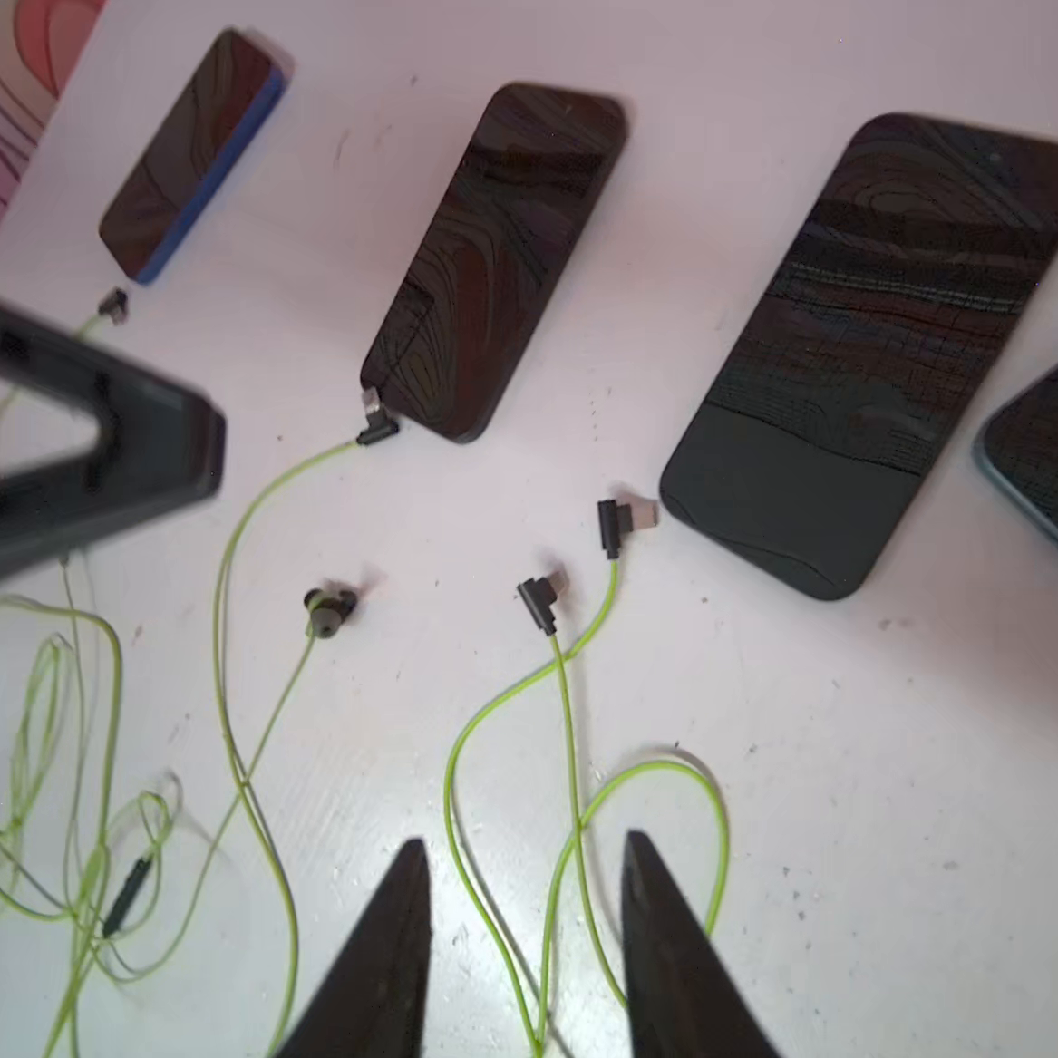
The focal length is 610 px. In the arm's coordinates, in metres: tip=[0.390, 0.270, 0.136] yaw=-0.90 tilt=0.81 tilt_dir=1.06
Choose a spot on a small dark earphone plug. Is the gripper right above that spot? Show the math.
Small dark earphone plug: pixel (332, 606)
Spot straight below the gripper: (669, 780)
Offset right in the picture ≈ -0.139 m
Offset up in the picture ≈ 0.060 m
Picture right, in the arm's axes = (cos(yaw), sin(yaw)) = (cos(-0.90), sin(-0.90)) = (0.622, -0.783)
Picture up, in the arm's axes = (-sin(yaw), cos(yaw)) = (0.783, 0.622)
Move = offset right · picture right + offset up · picture up = -0.139 · (0.622, -0.783) + 0.060 · (0.783, 0.622) = (-0.039, 0.146) m
Target = tip + move = (0.390, 0.270) + (-0.039, 0.146) = (0.351, 0.416) m
Distance to move = √((-0.039)² + 0.146²) = 0.151 m
Lined up (within 0.02 m)? 0.151 ≥ 0.02, so no
